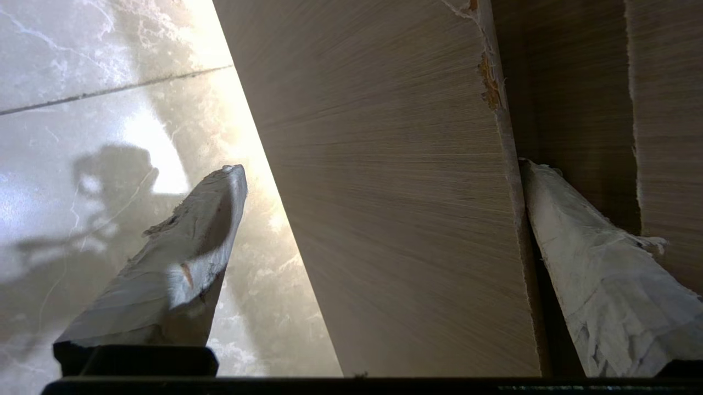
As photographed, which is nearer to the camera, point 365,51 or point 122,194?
point 365,51

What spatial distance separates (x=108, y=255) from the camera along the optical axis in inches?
15.03

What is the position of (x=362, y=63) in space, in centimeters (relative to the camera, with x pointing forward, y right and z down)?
(13.9, 0.4, -5.3)

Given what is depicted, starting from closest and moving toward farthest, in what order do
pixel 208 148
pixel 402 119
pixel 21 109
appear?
pixel 402 119 → pixel 21 109 → pixel 208 148

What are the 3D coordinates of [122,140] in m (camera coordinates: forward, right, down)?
(0.389, -0.254, -0.064)

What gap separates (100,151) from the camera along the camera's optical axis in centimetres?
37.4

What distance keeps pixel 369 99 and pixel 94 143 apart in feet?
1.19

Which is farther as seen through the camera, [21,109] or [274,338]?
[274,338]

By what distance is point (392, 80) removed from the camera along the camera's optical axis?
12.9 centimetres

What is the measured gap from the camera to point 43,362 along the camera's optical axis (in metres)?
0.36

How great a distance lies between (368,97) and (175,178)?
0.35m

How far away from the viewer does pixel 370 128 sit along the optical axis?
0.495ft

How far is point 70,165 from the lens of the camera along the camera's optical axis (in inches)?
14.07

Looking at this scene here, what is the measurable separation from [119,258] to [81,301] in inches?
2.16

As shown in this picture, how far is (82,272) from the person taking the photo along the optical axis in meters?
0.37

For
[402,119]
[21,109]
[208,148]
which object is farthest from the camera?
[208,148]

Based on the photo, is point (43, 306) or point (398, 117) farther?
point (43, 306)

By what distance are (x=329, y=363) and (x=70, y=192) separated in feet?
1.27

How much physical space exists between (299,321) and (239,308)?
8.8cm

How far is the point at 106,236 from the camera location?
1.249 feet

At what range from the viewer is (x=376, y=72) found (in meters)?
0.14

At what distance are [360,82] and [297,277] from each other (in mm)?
400

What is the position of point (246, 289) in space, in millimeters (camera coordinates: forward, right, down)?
(451, -135, 117)
